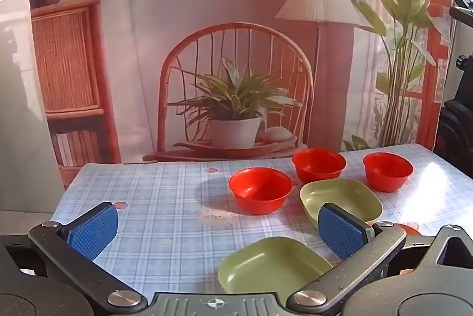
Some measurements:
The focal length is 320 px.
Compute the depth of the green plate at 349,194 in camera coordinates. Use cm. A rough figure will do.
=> 60 cm
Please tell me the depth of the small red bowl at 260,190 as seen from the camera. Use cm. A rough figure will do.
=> 64 cm
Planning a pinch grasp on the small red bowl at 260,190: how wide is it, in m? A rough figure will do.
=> 0.11 m
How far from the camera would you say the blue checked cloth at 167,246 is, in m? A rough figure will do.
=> 0.51 m
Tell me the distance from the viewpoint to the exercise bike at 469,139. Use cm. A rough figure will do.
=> 85 cm
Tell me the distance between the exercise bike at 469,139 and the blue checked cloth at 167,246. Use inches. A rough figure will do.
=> 42 in
